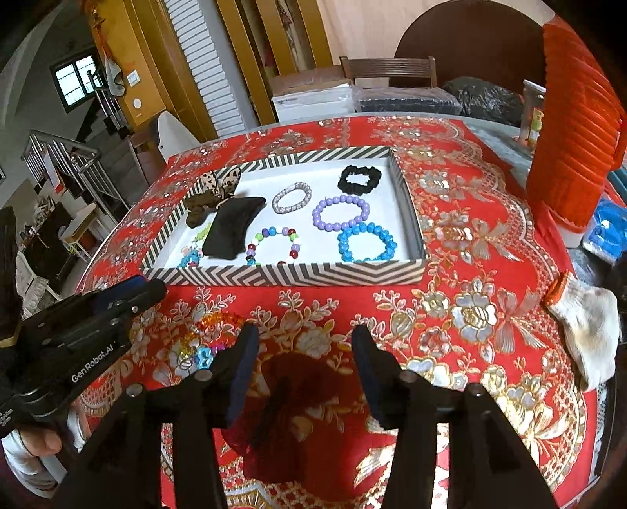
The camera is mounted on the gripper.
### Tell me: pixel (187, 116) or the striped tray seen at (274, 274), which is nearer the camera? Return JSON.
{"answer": "striped tray seen at (274, 274)"}

